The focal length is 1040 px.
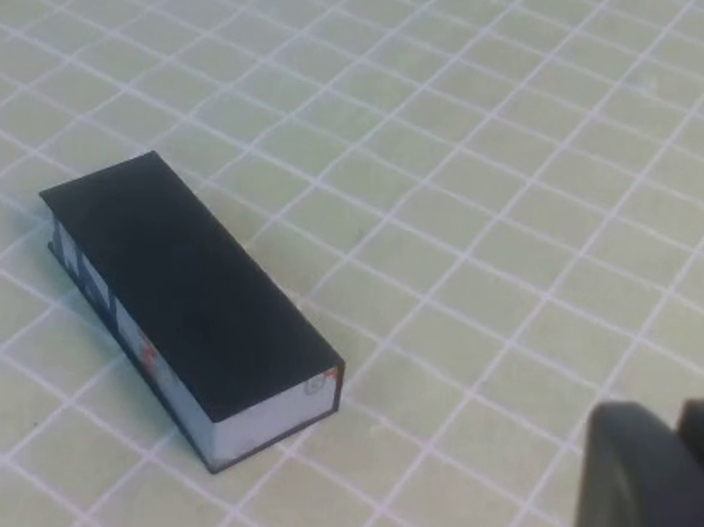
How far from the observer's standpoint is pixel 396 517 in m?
0.430

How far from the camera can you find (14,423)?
444mm

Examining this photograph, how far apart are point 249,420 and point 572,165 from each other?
27.8 cm

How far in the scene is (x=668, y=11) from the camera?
73.8cm

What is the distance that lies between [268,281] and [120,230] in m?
0.077

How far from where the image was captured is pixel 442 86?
0.654 metres

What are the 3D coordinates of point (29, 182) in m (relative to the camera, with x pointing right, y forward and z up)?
(-0.175, 0.558, 0.044)

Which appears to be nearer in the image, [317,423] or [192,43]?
[317,423]

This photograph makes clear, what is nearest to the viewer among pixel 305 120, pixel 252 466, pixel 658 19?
pixel 252 466

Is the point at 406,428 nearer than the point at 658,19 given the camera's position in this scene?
Yes

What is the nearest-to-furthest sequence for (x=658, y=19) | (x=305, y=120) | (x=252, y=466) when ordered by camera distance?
1. (x=252, y=466)
2. (x=305, y=120)
3. (x=658, y=19)

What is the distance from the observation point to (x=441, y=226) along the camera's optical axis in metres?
0.561

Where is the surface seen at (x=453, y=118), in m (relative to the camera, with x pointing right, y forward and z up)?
(0.060, 0.632, 0.087)

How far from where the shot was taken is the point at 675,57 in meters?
0.697

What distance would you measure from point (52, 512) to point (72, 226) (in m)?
0.139

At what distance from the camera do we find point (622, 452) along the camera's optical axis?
10.2cm

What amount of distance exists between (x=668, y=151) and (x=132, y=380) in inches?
13.61

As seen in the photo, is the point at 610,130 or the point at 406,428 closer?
the point at 406,428

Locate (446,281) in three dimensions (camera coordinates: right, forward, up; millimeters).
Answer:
(48, 532, -9)

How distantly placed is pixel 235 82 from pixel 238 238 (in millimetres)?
140

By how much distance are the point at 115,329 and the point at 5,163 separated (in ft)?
0.490

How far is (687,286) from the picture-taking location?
0.545m

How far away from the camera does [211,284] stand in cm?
46.6
